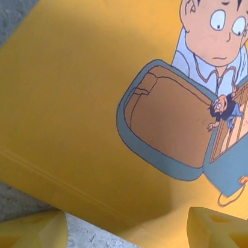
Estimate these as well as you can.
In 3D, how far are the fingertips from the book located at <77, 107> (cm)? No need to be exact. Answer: 5 cm
